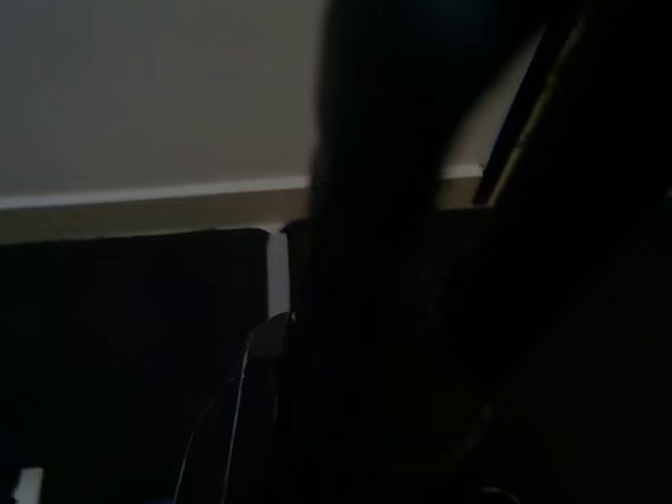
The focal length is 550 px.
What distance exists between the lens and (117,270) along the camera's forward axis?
2.726 feet

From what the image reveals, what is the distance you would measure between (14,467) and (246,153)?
0.49 m

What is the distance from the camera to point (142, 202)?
2.642 feet

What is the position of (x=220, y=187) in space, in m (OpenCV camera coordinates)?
(-0.171, -0.096, 0.802)

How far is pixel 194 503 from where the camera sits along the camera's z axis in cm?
6.3

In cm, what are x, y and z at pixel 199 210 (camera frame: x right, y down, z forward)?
(-20.7, -6.4, 82.6)

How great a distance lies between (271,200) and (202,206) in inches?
4.16

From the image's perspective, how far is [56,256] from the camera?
33.00 inches

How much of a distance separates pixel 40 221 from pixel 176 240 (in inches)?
8.17

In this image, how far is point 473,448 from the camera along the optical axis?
0.07 meters

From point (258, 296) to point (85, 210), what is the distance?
291mm

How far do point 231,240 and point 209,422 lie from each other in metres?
0.80

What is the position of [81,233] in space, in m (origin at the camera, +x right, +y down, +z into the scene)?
(-0.401, -0.029, 0.846)

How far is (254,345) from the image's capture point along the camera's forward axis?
83 mm

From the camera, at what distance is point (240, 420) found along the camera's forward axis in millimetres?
72

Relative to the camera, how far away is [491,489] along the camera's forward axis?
68mm

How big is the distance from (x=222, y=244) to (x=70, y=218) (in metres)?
0.23

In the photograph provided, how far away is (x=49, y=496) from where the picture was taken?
2.169 ft
